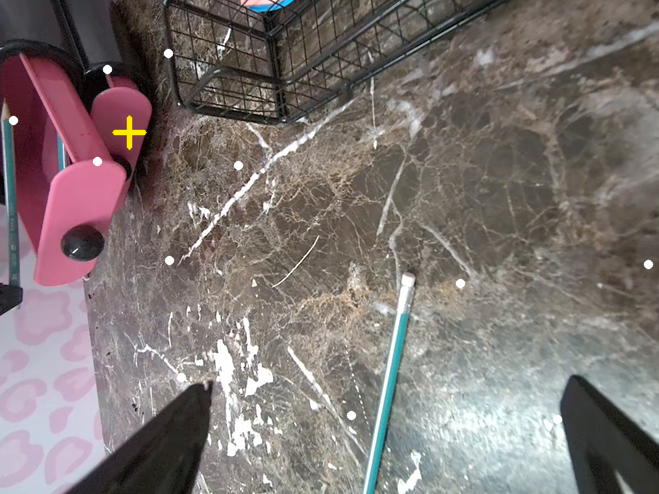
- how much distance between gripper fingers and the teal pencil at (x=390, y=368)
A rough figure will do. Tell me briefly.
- Measured at the fingertips, my distance to the teal pencil at (x=390, y=368) is 4 inches.
